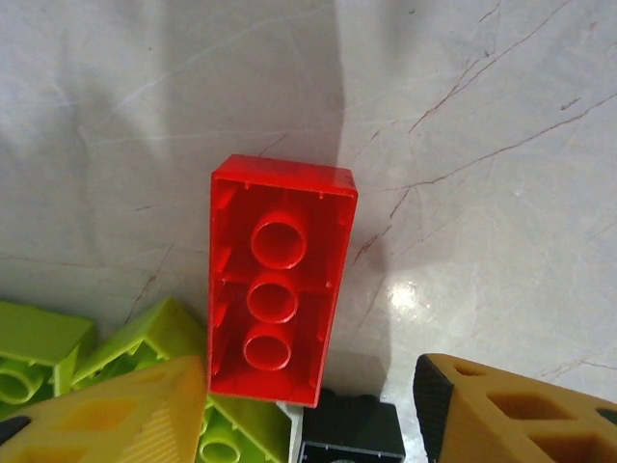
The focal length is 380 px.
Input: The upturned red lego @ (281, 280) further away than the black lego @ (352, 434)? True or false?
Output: false
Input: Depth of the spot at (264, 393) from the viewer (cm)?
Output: about 10.6cm
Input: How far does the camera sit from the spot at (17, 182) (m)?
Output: about 0.108m
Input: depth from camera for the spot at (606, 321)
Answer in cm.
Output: about 11.8cm
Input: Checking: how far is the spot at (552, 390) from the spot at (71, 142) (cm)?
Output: about 12.7cm
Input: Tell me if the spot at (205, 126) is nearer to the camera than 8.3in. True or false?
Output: true
